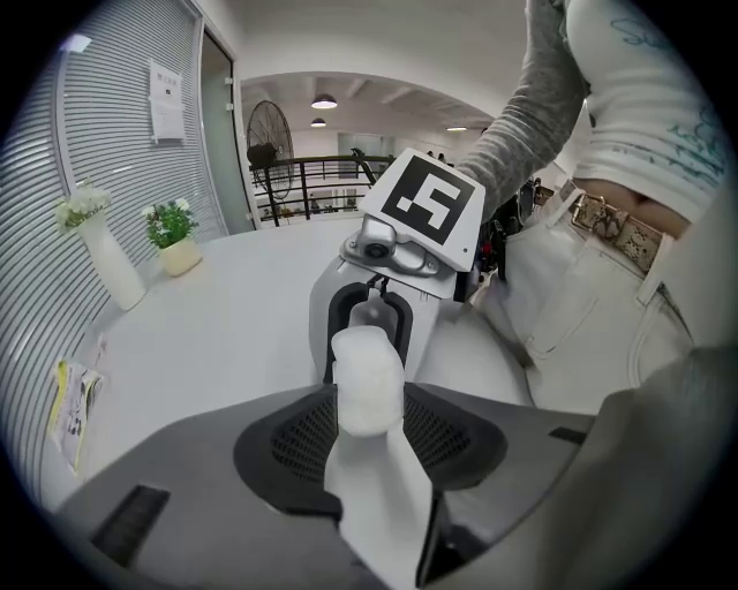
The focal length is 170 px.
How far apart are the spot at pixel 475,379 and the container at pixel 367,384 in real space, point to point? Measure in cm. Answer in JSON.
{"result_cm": 15.5}
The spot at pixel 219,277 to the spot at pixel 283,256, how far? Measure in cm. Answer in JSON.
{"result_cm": 15.0}
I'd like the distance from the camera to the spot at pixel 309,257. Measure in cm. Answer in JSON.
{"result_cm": 36.4}
